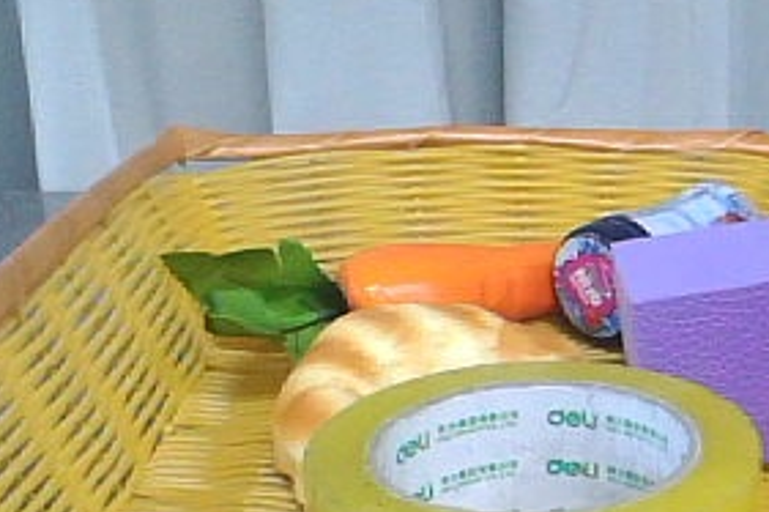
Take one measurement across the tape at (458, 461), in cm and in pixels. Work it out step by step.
Actual span ≈ 10.1 cm
Opposite edges: (304, 498), (758, 481)
Span in pixels = sqrt((758 - 304)^2 + (498 - 481)^2) = 454 px
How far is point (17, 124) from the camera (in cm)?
74.3
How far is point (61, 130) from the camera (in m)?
0.738
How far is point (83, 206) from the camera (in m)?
0.457
